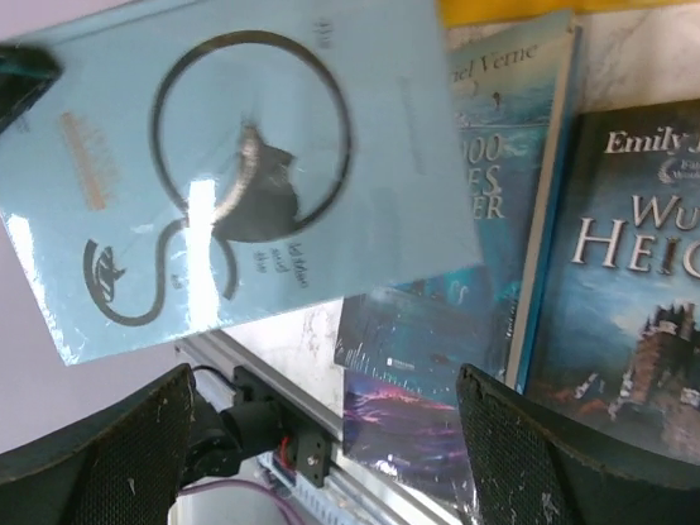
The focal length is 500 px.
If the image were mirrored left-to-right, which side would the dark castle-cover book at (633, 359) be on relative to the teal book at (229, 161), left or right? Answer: Left.
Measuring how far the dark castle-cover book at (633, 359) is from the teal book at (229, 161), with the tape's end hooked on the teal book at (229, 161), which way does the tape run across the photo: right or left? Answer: Right.
